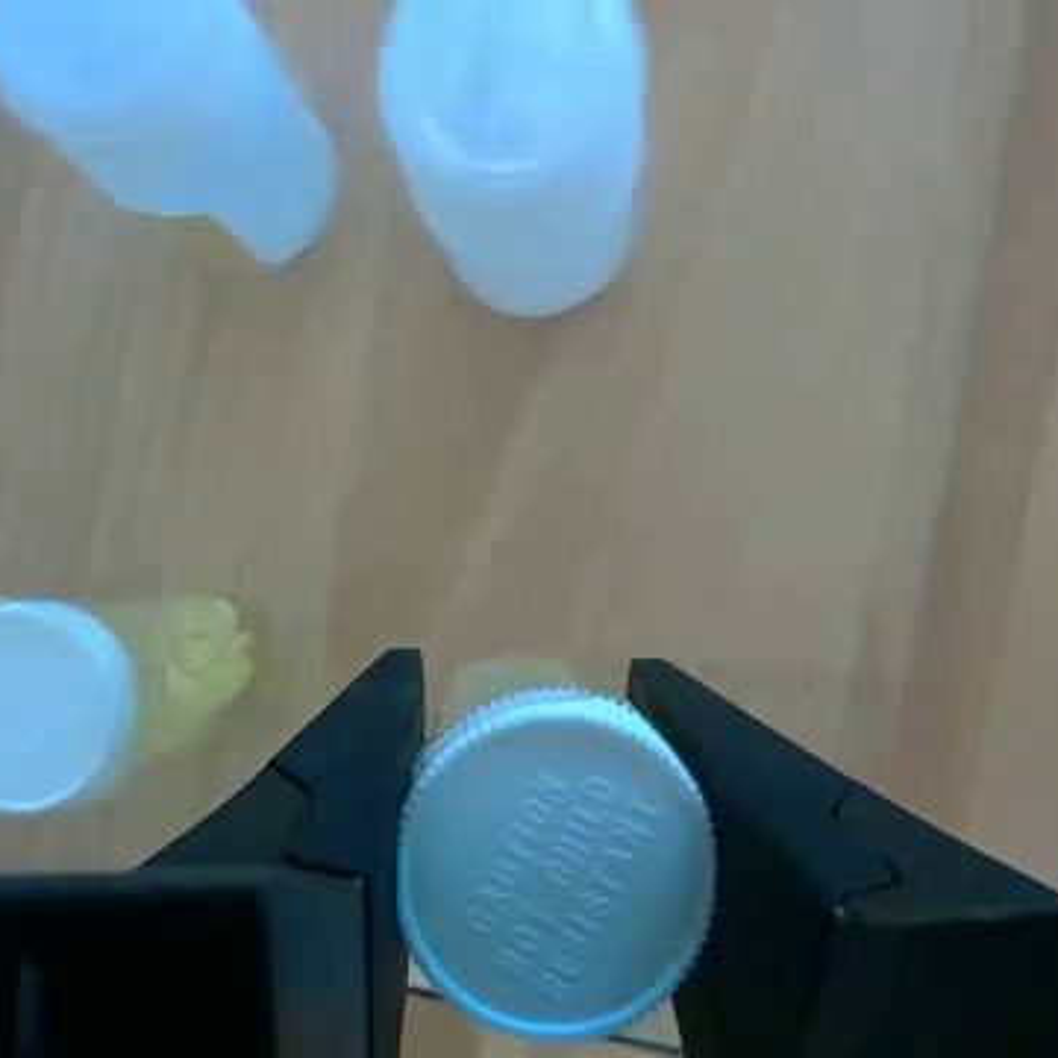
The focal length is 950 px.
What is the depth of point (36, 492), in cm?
17.9
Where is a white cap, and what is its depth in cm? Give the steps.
Position in the image: (27, 680)
Endpoints: (29, 601), (29, 812)
Span in the image = 812 - 601 = 211 px
True span: about 2.6 cm
Distance = focal length * true span / span in the image = 950 * 2.6 / 211 = 11.7 cm
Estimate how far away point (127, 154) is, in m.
0.13
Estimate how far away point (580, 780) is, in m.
0.07
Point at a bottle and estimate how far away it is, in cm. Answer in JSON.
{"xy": [145, 83], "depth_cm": 11.9}
